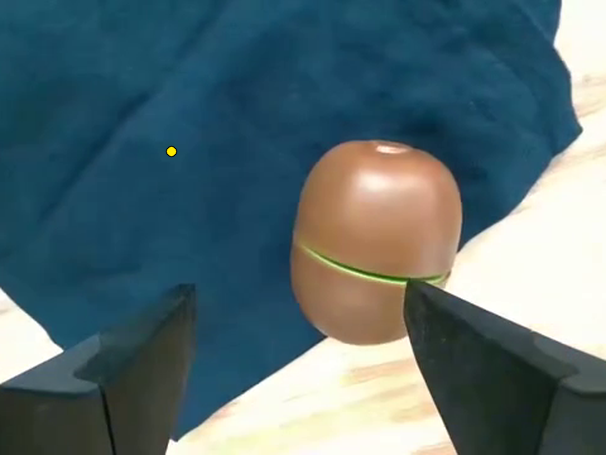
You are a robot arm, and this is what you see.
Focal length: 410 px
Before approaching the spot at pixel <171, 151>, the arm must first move 46mm left and 29mm up.
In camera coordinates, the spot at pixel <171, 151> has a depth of 151mm.
